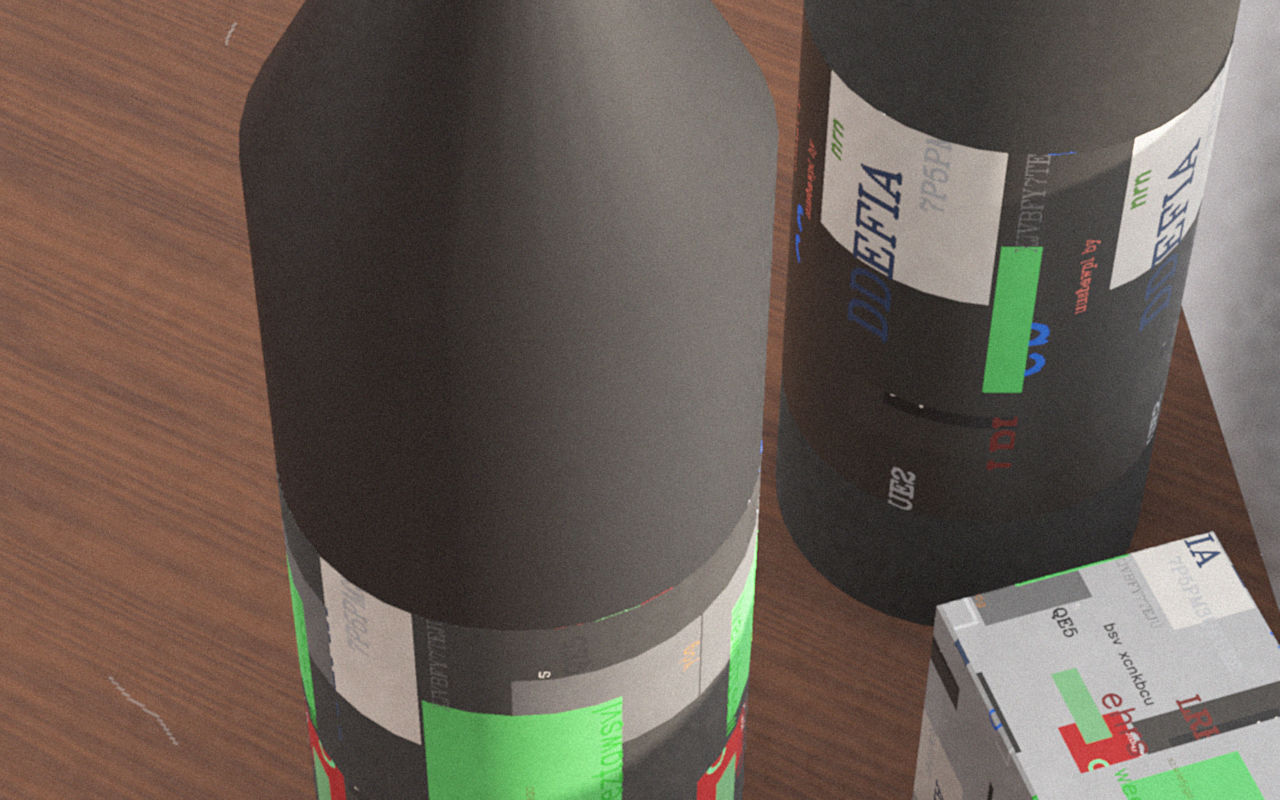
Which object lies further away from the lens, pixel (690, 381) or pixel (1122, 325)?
pixel (1122, 325)

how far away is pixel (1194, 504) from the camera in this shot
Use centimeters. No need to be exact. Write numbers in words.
seventy-eight centimetres

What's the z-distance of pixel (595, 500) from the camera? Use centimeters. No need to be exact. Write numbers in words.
fifty-three centimetres

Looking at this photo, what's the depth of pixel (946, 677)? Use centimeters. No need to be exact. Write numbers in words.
sixty-seven centimetres

